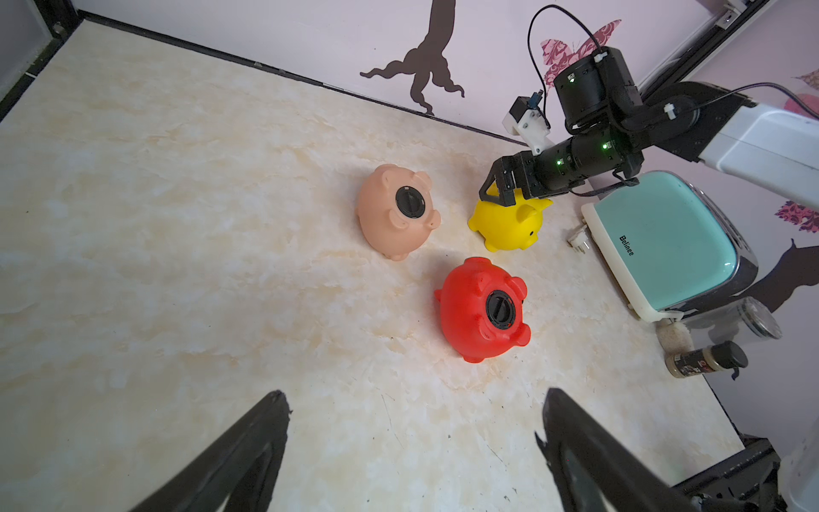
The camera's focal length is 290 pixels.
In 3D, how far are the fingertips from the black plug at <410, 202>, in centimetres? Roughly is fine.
29
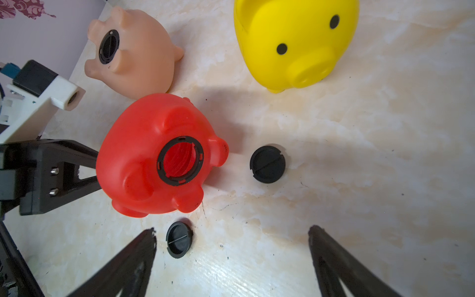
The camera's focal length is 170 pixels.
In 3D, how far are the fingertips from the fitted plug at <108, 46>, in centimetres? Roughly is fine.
27
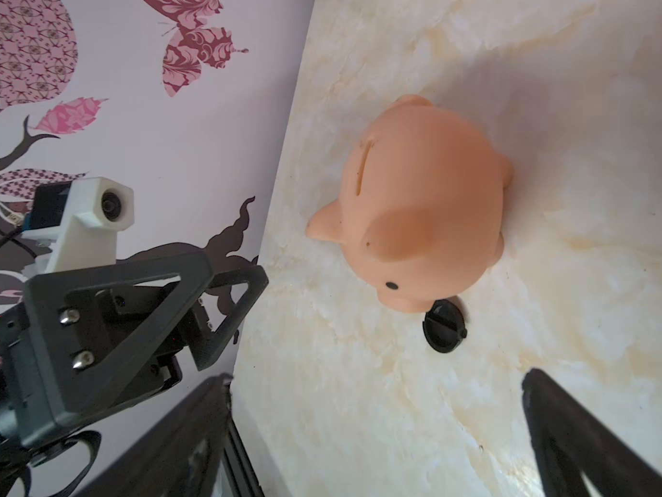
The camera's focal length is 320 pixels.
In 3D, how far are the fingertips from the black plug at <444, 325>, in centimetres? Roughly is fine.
15
